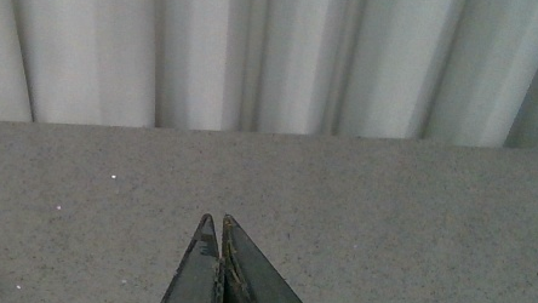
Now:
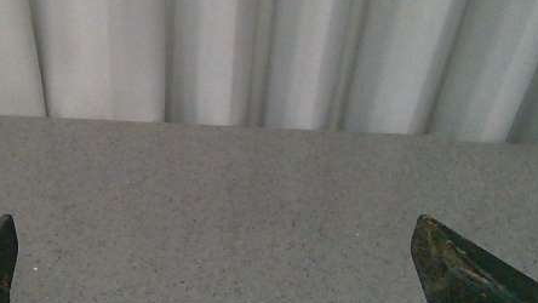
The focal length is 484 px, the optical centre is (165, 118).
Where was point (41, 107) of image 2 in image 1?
[27, 111]
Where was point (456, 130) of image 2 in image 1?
[453, 133]
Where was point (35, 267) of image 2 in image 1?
[19, 285]
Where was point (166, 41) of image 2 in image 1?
[156, 44]
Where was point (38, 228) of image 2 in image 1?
[22, 242]
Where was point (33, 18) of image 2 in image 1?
[17, 20]
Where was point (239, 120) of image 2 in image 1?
[232, 124]
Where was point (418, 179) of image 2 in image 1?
[416, 187]
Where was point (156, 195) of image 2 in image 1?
[146, 206]
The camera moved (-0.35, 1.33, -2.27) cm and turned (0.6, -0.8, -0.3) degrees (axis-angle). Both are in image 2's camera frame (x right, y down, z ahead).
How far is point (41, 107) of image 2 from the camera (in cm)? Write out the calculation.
Match in image 1: (27, 111)
Lens distortion: small
Without the rotation = (27, 111) rotated by (-0.6, 0.8, 0.3) degrees = (34, 115)
Disparity in y = 115 - 107 = 8 px, too small to triangulate
Depth by eye ≈ 70.0 cm
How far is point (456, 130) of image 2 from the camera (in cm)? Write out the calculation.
Match in image 1: (453, 133)
Lens distortion: small
Without the rotation = (453, 133) rotated by (-0.6, 0.8, 0.3) degrees = (462, 140)
Disparity in y = 140 - 130 = 10 px
Pixels from centre = 140 - 118 = 22 px
Depth = (focal length × move down - pixels from centre × move ahead) / disparity = (484 × 1.33 - 22 × (-2.27)) / 10 = (643.72 - (-49.94)) / 10 = 693.66 / 10 = 69.4 cm
